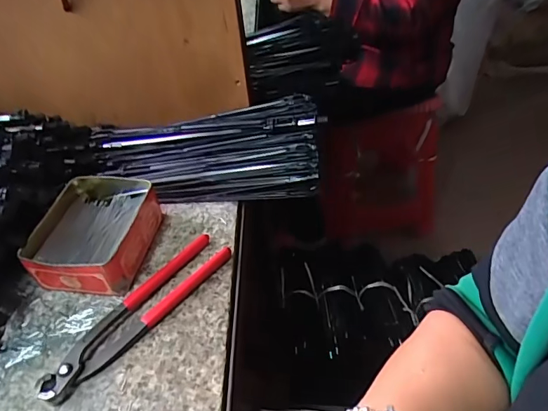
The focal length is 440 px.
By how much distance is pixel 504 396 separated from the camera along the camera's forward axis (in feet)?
0.949

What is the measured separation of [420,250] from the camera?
1630 mm

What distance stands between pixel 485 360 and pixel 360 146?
963 mm

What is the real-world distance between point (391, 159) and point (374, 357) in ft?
1.980

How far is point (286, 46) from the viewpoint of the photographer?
0.617 meters

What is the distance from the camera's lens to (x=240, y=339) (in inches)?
38.87

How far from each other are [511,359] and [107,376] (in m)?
0.306

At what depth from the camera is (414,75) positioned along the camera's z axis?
39.65 inches

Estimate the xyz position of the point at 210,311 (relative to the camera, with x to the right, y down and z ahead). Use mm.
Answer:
(-58, 97, 401)

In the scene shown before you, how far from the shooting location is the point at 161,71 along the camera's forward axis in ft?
1.913

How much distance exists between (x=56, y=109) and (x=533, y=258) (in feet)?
2.097

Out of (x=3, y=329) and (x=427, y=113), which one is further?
(x=427, y=113)

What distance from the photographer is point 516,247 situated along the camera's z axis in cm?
28.7

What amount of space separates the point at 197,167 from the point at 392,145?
861 millimetres

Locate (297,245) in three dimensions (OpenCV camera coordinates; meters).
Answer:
(0.065, 0.110, 1.201)

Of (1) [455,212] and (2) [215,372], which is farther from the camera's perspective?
(1) [455,212]

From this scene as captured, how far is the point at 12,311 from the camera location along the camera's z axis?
16.52 inches

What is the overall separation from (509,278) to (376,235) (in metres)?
1.299

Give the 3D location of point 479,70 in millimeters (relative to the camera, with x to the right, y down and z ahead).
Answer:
(928, -609, 1983)

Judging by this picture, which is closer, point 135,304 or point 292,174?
point 135,304

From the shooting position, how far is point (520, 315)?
10.85 inches

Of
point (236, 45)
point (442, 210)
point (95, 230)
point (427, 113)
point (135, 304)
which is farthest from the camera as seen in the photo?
point (442, 210)

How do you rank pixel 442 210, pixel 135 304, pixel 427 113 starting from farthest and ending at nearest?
pixel 442 210
pixel 427 113
pixel 135 304
